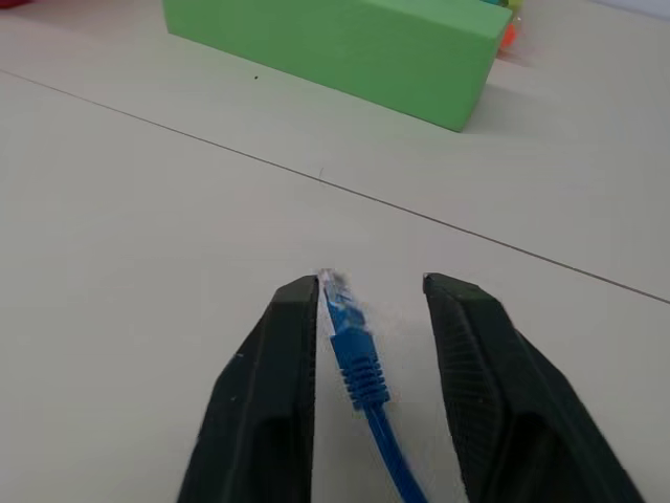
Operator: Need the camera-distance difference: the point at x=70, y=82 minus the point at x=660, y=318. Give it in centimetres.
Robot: 6.6
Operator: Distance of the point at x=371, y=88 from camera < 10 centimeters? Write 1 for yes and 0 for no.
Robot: 0
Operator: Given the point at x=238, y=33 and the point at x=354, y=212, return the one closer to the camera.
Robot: point at x=354, y=212
